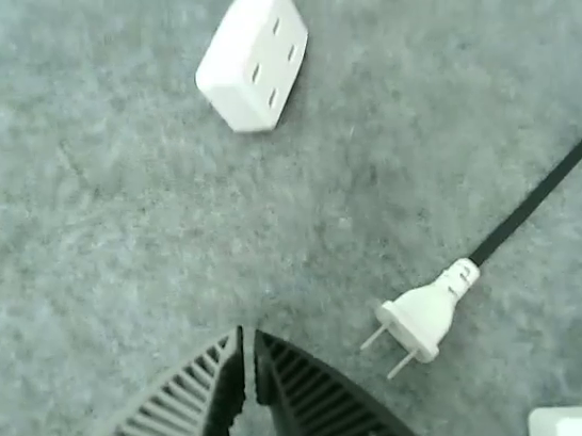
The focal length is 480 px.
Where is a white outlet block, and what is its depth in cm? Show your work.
Pixel: (247, 71)
Endpoints: (210, 44), (294, 78)
Size in the image = √((294 - 210)² + (78 - 44)²) = 91 px
Physical size ≈ 3.1 cm
Depth = focal length × physical size / size in the image = 480 × 3.1 / 91 = 16.4 cm
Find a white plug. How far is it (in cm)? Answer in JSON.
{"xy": [418, 319], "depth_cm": 15.2}
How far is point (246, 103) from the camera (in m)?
0.161
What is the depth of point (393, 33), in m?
0.193
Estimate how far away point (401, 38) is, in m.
0.192
